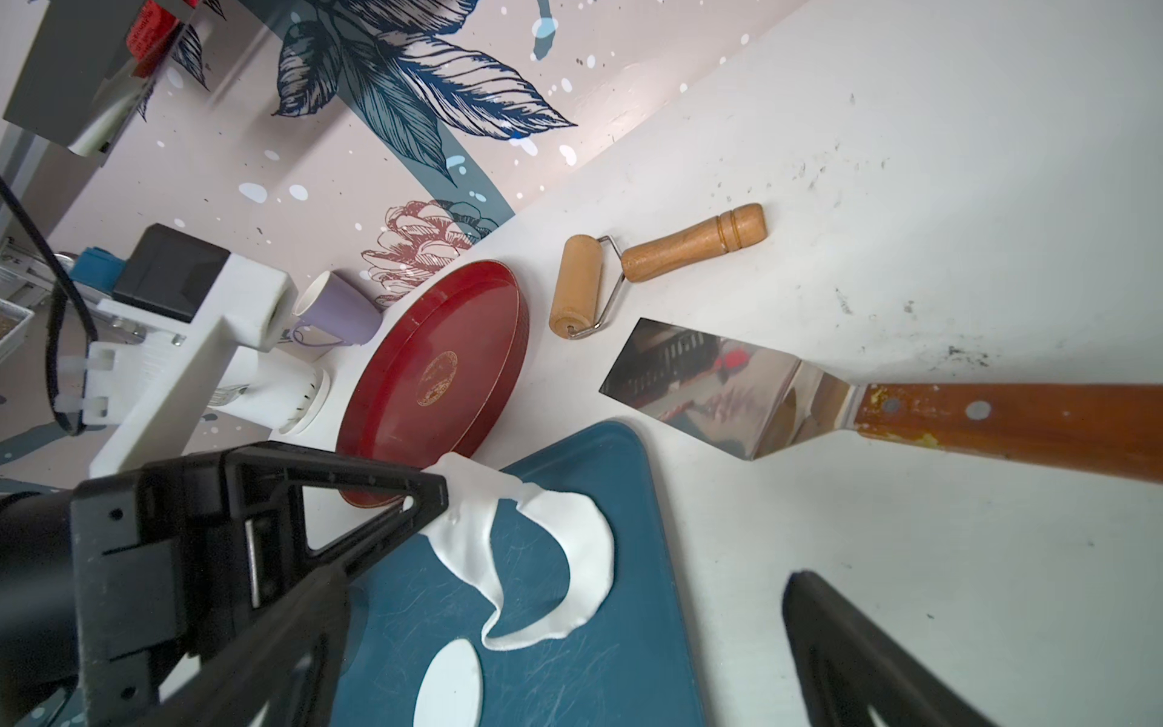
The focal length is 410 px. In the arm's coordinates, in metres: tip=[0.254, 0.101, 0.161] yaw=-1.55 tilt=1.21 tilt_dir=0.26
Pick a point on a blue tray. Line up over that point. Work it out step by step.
Blue tray: pixel (615, 675)
Where the gripper would land: (758, 654)
Error right in the image ≈ -0.076 m
Error up in the image ≈ -0.005 m
Image right, in the arm's axes = (cos(yaw), sin(yaw)) = (cos(-1.55), sin(-1.55)) = (0.021, -1.000)
Image up, in the arm's axes = (-sin(yaw), cos(yaw)) = (1.000, 0.021)
Move = error right × image right + error up × image up = -0.076 × (0.021, -1.000) + (-0.005) × (1.000, 0.021) = (-0.007, 0.076) m
Goal = tip + move = (0.254, 0.101) + (-0.007, 0.076) = (0.247, 0.177) m
Distance to move = √((-0.007)² + 0.076²) = 0.076 m
Lined up before moving (within 0.02 m)? 0.076 ≥ 0.02, so no
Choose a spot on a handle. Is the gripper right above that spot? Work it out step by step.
Handle: pixel (733, 231)
Where the gripper would land: (758, 654)
Error right in the image ≈ 0.051 m, ignoring height (the point only appears left of the landing spot because of the viewpoint)
Error up in the image ≈ 0.244 m
Image right, in the arm's axes = (cos(yaw), sin(yaw)) = (cos(-1.55), sin(-1.55)) = (0.021, -1.000)
Image up, in the arm's axes = (-sin(yaw), cos(yaw)) = (1.000, 0.021)
Move = error right × image right + error up × image up = 0.051 × (0.021, -1.000) + 0.244 × (1.000, 0.021) = (0.245, -0.046) m
Goal = tip + move = (0.254, 0.101) + (0.245, -0.046) = (0.499, 0.055) m
Distance to move = √(0.245² + (-0.046)²) = 0.249 m
Lined up (within 0.02 m)? 0.249 ≥ 0.02, so no
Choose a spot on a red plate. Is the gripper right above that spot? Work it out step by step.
Red plate: pixel (438, 380)
Where the gripper would land: (758, 654)
Error right in the image ≈ -0.306 m
Error up in the image ≈ 0.268 m
Image right, in the arm's axes = (cos(yaw), sin(yaw)) = (cos(-1.55), sin(-1.55)) = (0.021, -1.000)
Image up, in the arm's axes = (-sin(yaw), cos(yaw)) = (1.000, 0.021)
Move = error right × image right + error up × image up = -0.306 × (0.021, -1.000) + 0.268 × (1.000, 0.021) = (0.262, 0.312) m
Goal = tip + move = (0.254, 0.101) + (0.262, 0.312) = (0.516, 0.413) m
Distance to move = √(0.262² + 0.312²) = 0.407 m
Lined up (within 0.02 m)? 0.407 ≥ 0.02, so no
